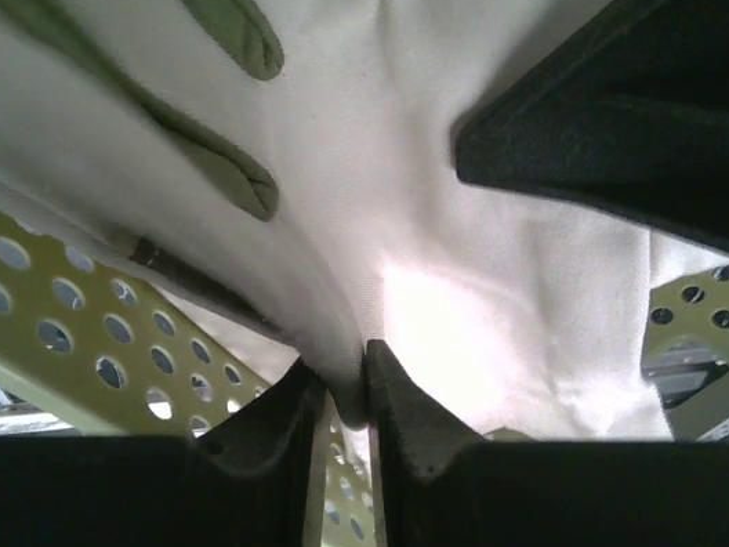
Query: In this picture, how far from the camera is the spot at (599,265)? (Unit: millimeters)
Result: approximately 144 mm
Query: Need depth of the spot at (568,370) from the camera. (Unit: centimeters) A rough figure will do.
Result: approximately 17 cm
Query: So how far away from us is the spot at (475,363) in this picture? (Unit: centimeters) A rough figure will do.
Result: approximately 19 cm
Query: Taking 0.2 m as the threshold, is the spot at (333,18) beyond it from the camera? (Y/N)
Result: N
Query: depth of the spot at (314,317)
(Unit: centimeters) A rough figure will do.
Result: approximately 13 cm
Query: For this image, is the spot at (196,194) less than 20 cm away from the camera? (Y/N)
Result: Y
